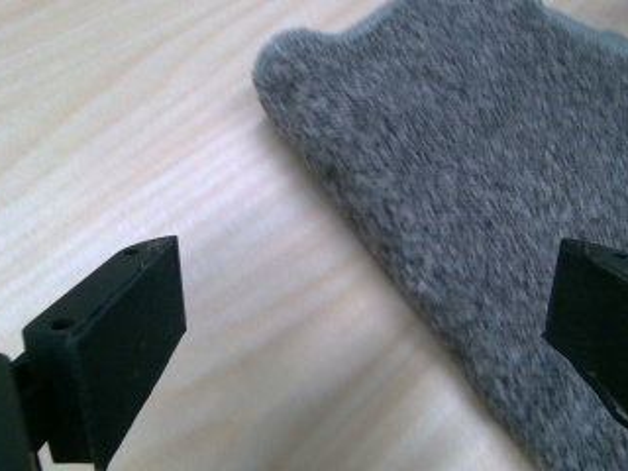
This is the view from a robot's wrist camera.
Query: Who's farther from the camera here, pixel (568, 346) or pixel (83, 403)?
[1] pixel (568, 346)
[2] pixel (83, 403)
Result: [1]
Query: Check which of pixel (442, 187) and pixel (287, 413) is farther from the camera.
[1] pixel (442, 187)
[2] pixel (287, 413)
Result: [1]
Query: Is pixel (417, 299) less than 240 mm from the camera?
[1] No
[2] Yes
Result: [2]
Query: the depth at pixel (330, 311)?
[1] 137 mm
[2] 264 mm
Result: [1]
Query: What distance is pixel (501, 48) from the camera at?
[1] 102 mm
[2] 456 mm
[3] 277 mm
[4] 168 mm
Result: [4]
